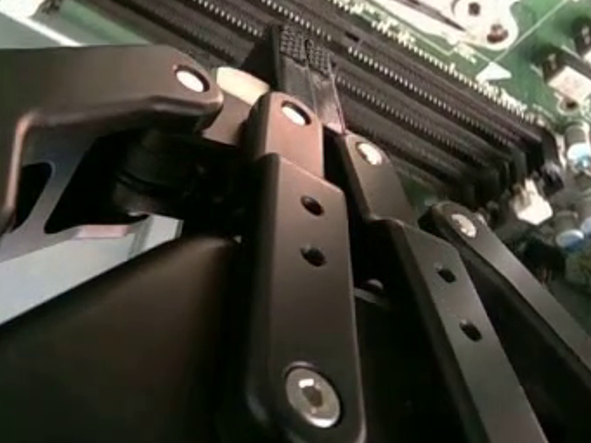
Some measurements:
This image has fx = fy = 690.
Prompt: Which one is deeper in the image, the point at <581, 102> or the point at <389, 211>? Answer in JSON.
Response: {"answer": "point at <581, 102>"}

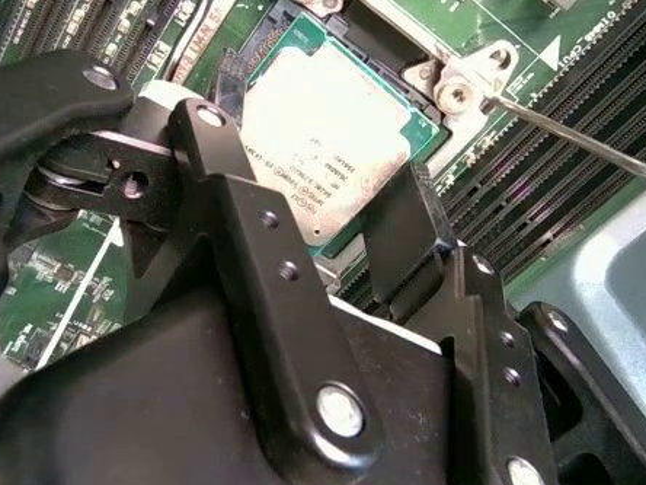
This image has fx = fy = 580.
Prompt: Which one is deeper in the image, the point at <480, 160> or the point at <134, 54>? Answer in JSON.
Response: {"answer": "point at <480, 160>"}

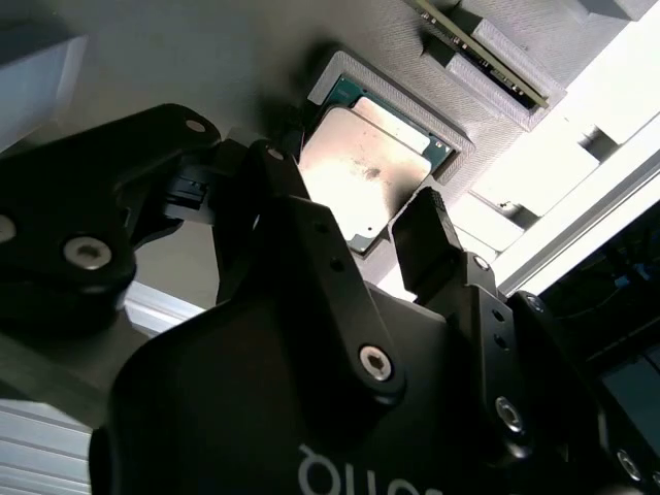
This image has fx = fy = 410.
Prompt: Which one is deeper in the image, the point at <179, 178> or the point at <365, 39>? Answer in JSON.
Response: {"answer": "point at <365, 39>"}

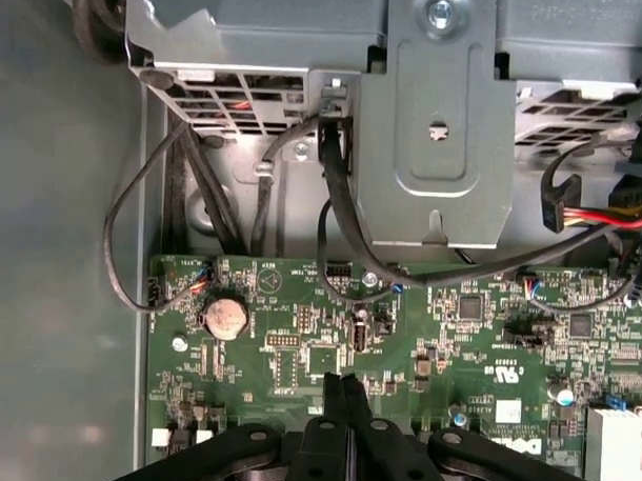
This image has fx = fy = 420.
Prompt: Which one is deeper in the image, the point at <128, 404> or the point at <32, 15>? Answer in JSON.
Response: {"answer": "point at <128, 404>"}

